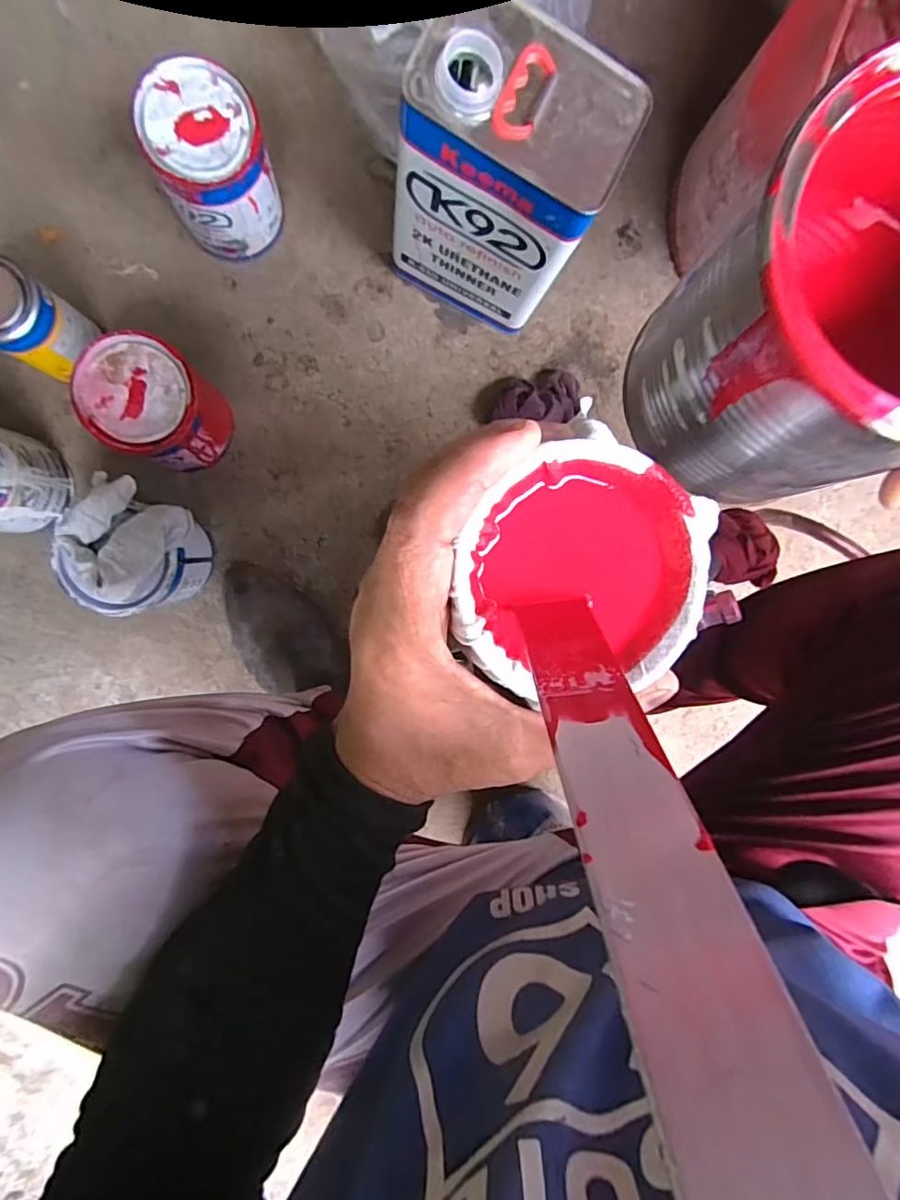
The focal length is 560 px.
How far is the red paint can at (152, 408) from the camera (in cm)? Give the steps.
Opposite edges: (70, 401), (228, 401)
True size ~ 15.8 cm
Size in the image = 228 - 70 = 158 px
Depth = focal length * true size / size in the image = 560 * 15.8 / 158 = 56.0 cm
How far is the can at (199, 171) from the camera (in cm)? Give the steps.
Opposite edges: (163, 59), (260, 255)
True size ~ 21.4 cm
Size in the image = sqrt((260 - 163)**2 + (255 - 59)**2) = 219 px
Depth = focal length * true size / size in the image = 560 * 21.4 / 219 = 54.7 cm
